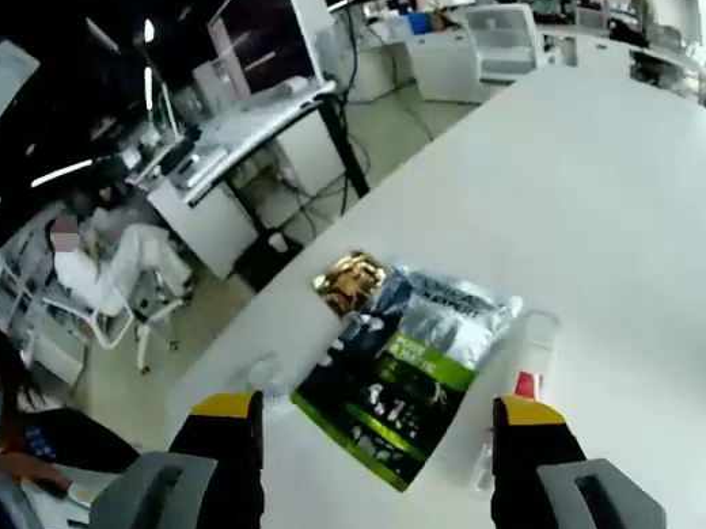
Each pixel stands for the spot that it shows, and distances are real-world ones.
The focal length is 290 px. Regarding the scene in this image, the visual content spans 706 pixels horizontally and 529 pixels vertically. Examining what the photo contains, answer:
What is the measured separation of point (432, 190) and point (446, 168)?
48mm

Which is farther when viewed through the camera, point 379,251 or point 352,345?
point 379,251

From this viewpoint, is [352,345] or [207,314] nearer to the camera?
[352,345]

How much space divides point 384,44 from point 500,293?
304.8 cm

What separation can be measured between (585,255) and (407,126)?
223.5 centimetres

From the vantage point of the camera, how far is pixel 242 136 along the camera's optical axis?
326 millimetres

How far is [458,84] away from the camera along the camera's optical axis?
194.6cm

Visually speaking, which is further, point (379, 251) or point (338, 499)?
point (379, 251)

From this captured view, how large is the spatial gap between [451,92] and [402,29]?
2.763ft

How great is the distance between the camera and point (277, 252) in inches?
56.63

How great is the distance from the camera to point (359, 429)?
0.173m

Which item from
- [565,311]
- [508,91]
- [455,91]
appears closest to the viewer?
[565,311]

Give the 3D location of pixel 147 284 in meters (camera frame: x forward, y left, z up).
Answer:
(1.560, 1.377, -0.126)

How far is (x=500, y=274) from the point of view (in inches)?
8.31

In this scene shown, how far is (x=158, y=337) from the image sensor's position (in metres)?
1.638

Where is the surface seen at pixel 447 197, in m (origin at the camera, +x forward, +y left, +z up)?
(0.299, -0.103, 0.074)

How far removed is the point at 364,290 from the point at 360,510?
180 mm

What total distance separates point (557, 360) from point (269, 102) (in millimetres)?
499

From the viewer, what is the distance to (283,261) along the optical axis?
1.383m

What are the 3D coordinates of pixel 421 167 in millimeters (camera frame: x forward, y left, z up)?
(358, -89, 129)

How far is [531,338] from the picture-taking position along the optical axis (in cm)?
14.4

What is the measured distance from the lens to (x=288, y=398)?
211 millimetres

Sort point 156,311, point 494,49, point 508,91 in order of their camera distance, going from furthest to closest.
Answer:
point 156,311, point 494,49, point 508,91
